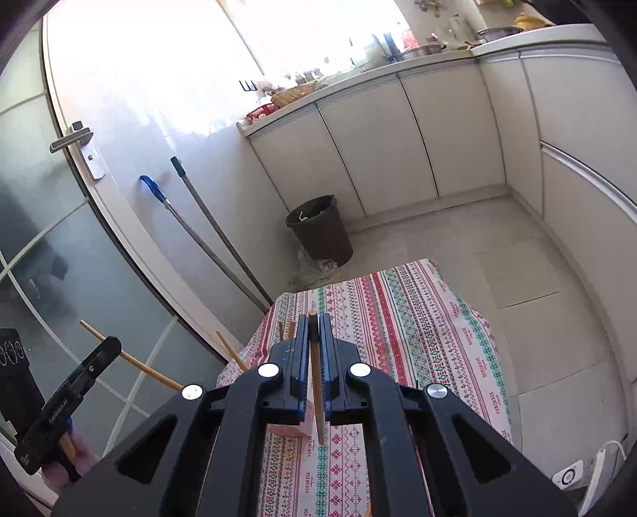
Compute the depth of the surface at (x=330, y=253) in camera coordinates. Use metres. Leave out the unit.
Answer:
1.130
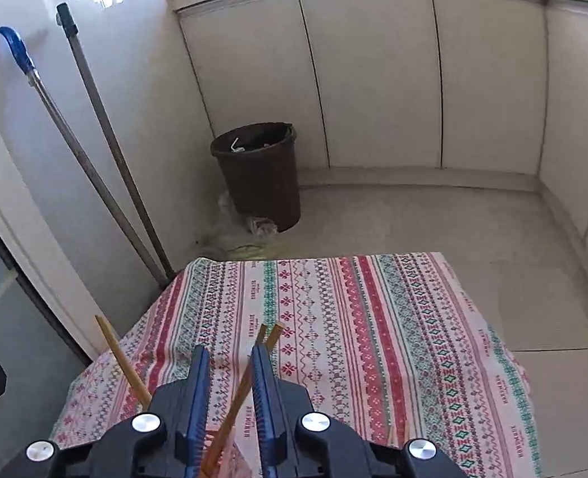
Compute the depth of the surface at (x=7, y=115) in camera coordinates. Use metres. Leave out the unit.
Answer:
0.396
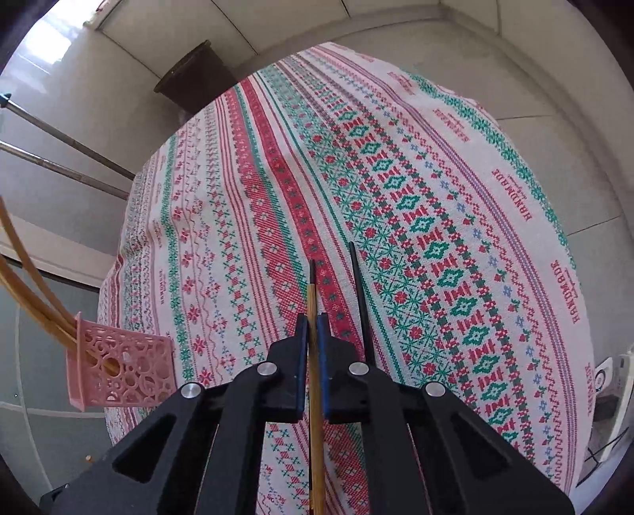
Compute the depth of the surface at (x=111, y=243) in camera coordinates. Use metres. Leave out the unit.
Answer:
0.425
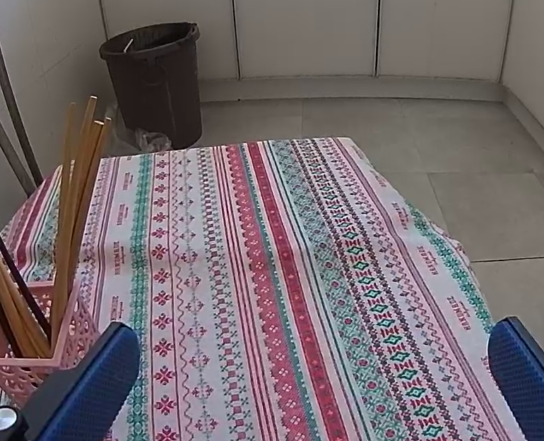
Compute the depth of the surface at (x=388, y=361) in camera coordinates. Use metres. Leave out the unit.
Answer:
0.332
